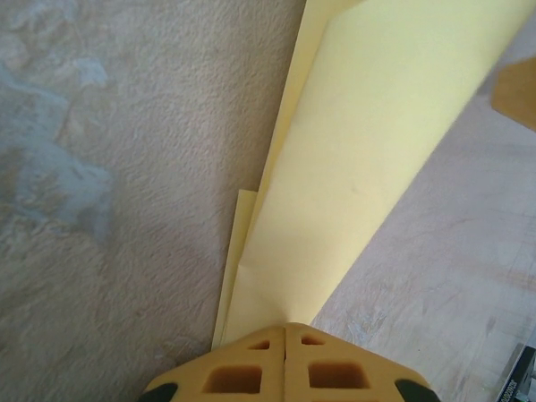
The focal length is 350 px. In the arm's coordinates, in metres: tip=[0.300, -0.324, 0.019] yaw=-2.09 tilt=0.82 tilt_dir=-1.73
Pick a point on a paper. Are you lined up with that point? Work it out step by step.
Paper: at (355, 180)
Where the gripper would land if lowered straight down: (277, 336)
Error right in the picture: about 0.015 m
Error up in the picture: about 0.043 m
Picture right, in the arm's axes = (cos(yaw), sin(yaw)) = (cos(-2.09), sin(-2.09)) = (-0.496, -0.868)
Picture up, in the arm's axes = (-sin(yaw), cos(yaw)) = (0.868, -0.496)
Move = error right * picture right + error up * picture up = 0.015 * (-0.496, -0.868) + 0.043 * (0.868, -0.496) = (0.030, -0.034) m
Target = tip + move = (0.300, -0.324) + (0.030, -0.034) = (0.330, -0.358) m
Length of the move = sqrt(0.030^2 + (-0.034)^2) = 0.045 m
Lined up (within 0.02 m)? 0.045 >= 0.02, so no
